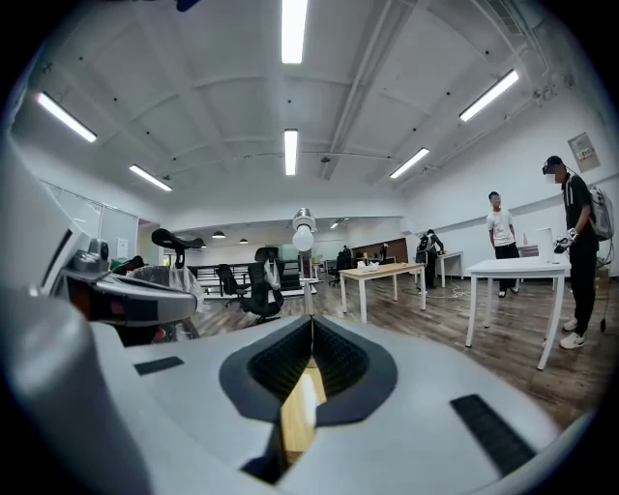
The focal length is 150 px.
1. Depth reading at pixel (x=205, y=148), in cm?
Approx. 264 centimeters
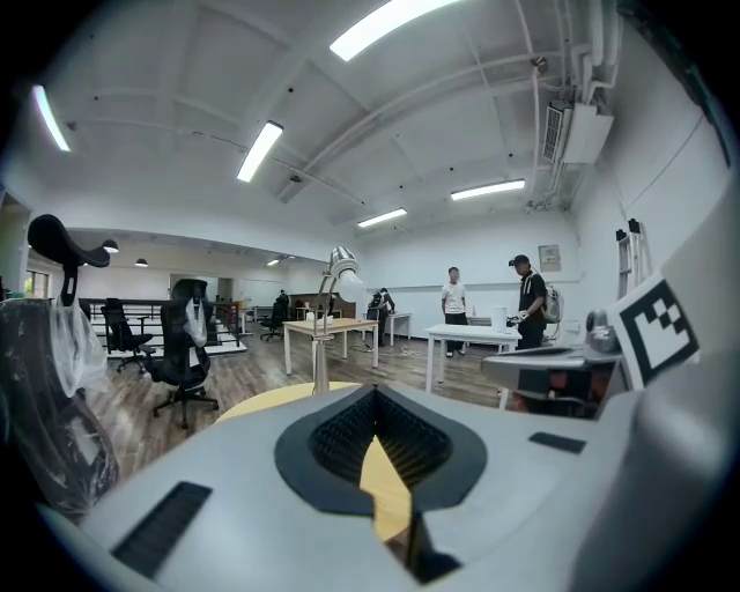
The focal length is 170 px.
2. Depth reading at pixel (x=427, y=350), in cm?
Approx. 356 centimeters
